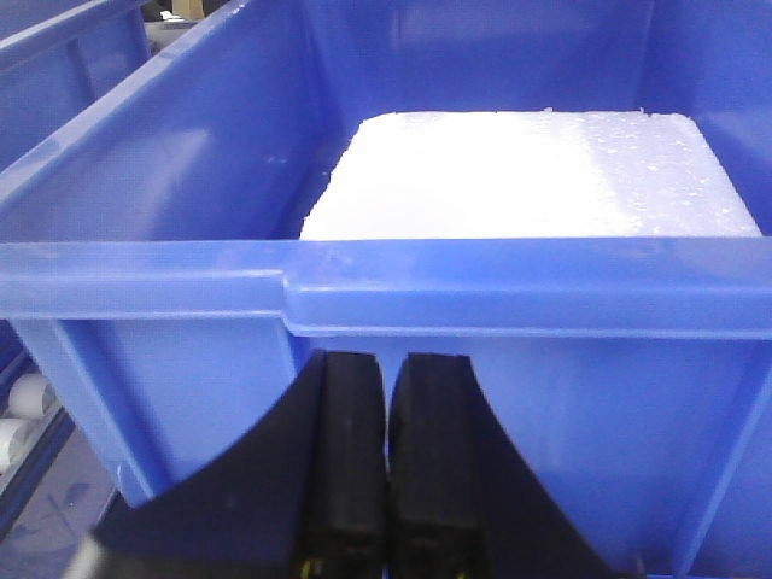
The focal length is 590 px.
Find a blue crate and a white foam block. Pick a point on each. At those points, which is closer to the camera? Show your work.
Blue crate: at (483, 361), depth ~ 16.0 cm
White foam block: at (531, 175), depth ~ 37.6 cm
Depths: 16.0 < 37.6
Closer to the camera: blue crate
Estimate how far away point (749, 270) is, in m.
0.130
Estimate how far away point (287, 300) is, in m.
0.147
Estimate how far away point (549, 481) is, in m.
0.212
